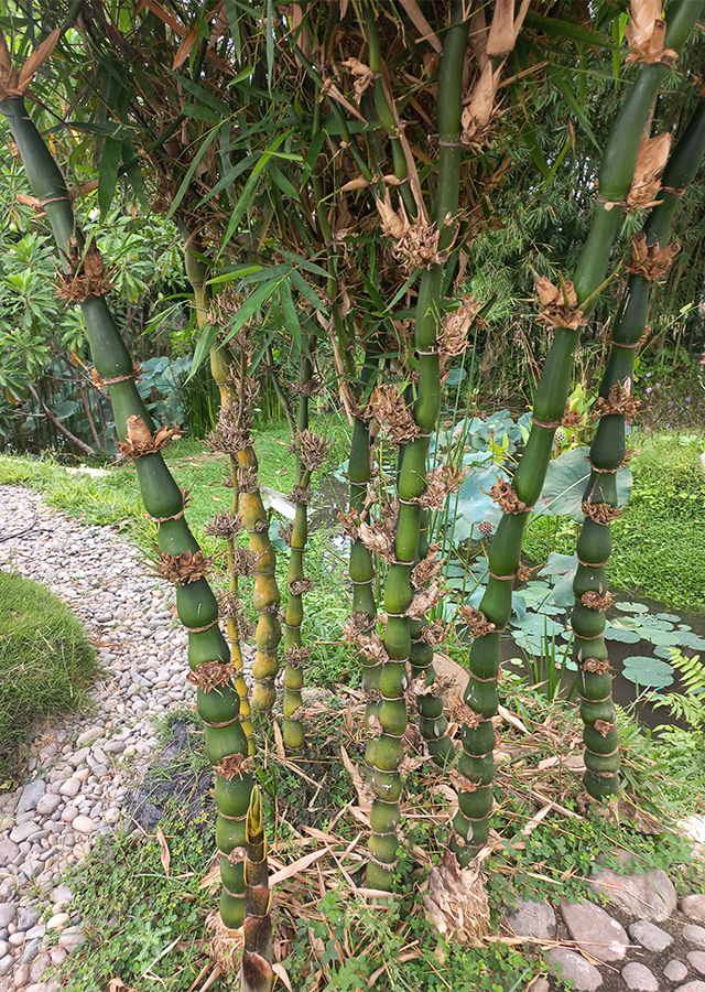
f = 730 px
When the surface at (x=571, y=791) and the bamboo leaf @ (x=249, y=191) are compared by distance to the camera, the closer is the bamboo leaf @ (x=249, y=191).
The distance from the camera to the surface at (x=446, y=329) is 1.28 metres.
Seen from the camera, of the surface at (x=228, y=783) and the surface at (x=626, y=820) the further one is the surface at (x=626, y=820).
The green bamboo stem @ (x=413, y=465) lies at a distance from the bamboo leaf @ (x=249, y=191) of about 0.57 metres.
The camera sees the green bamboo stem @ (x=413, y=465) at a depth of 1.41 metres.
